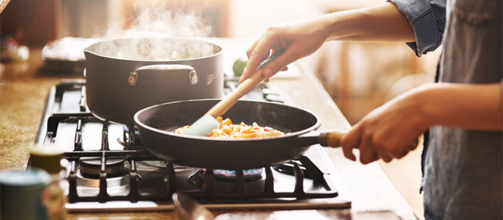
What depth does the camera see the stainless steel pot at?
=> 1.48 m
Determine the distance from the gas stove at [156, 180] to the frying pan at [230, 148].
=> 0.17 m
What's the distance from my viewpoint to the gas stove?
=> 1.39 m
How far do you reckon the stainless steel pot at [149, 74] is from the burner grate at [166, 168]?
=> 0.17 m
